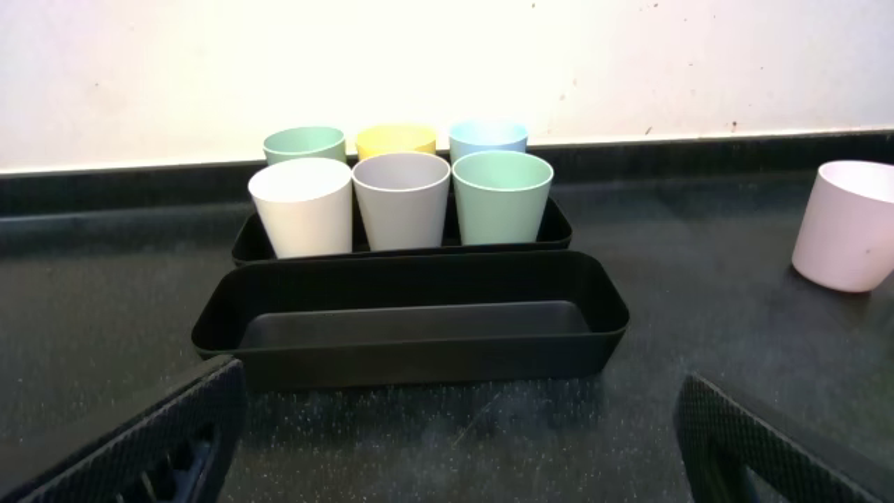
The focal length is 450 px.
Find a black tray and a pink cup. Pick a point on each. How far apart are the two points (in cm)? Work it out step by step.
Black tray: at (252, 239), depth ≈ 38.1 cm
Pink cup: at (848, 222), depth ≈ 32.9 cm
Offset across the image ≈ 45.8 cm
Depth offset = 38.1 − 32.9 = 5.2 cm
Straight-line distance = √(offset across the image² + depth offset²) = √(45.8² + 5.2²) = 46.1 cm
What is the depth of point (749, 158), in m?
0.53
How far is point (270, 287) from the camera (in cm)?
33.6
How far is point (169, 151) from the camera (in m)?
0.47
